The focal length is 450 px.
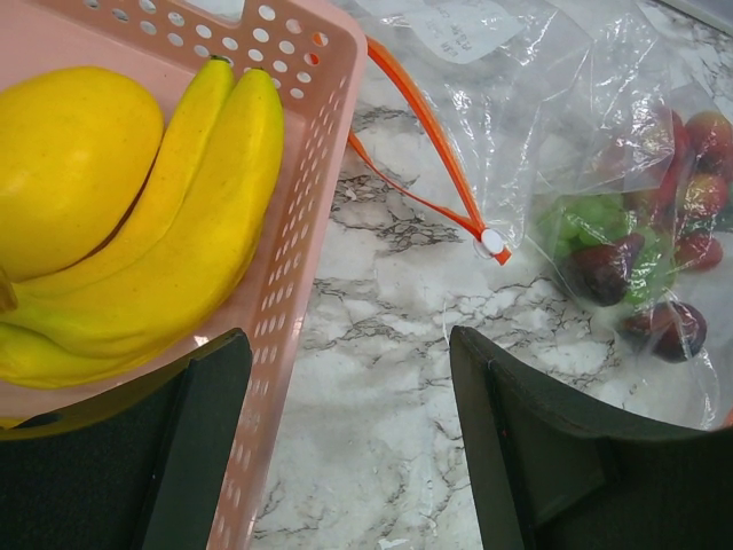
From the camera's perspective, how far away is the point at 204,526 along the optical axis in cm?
10.7

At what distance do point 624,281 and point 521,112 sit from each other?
0.556ft

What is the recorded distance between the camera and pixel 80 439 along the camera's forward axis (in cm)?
6.2

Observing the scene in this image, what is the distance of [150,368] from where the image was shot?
0.764 feet

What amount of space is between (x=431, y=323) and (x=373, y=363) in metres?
0.05

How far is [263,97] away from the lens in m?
0.22

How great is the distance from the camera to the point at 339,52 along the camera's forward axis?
0.24 m

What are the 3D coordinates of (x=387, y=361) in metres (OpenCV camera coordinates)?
(0.011, 0.053, 0.294)

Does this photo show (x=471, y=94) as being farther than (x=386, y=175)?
Yes

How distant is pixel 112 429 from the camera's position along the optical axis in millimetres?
70

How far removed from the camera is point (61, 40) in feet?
0.82

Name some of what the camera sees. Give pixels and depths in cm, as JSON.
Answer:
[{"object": "orange strip", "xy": [449, 156], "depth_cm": 25.5}, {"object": "pink slotted basket", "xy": [309, 195], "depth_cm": 22.7}, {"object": "lemon", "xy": [63, 160], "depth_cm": 18.8}]

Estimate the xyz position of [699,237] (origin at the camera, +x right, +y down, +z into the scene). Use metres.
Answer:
(0.280, -0.037, 0.378)

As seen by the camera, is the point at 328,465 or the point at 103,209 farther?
the point at 328,465

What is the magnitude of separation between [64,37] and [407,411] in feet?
0.99

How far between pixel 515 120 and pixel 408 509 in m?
0.32

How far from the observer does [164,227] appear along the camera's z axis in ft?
0.71

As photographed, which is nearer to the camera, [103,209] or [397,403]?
[103,209]
